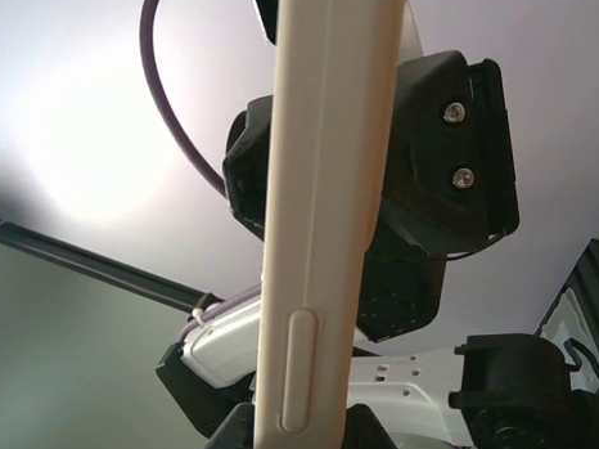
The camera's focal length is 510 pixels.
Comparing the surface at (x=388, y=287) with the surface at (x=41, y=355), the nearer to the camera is the surface at (x=388, y=287).
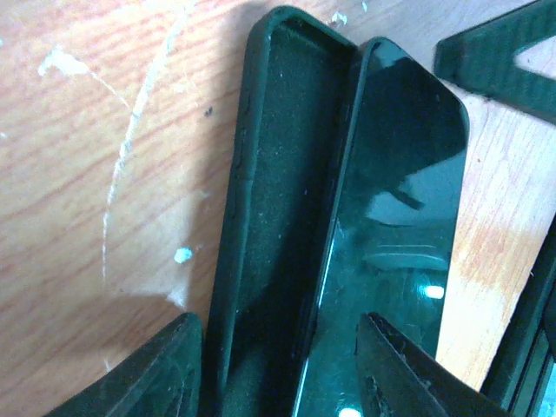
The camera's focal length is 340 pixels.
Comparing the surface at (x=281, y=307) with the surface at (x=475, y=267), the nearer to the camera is the surface at (x=281, y=307).
